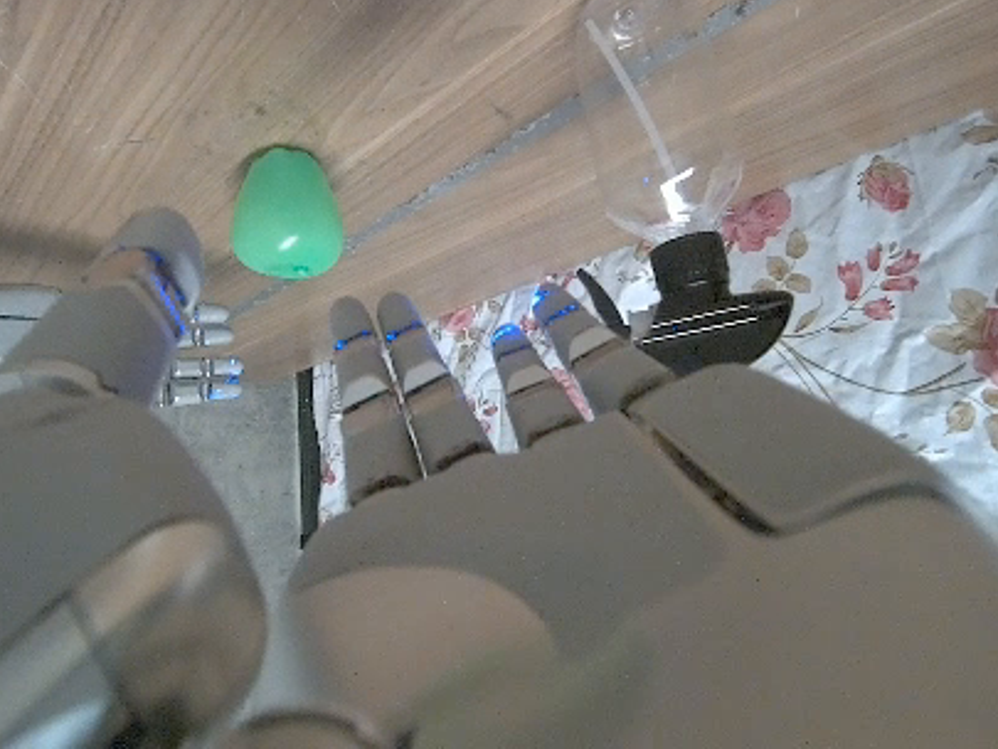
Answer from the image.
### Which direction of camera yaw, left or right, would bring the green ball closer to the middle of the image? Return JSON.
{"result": "left"}

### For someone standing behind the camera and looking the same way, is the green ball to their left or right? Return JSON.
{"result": "left"}

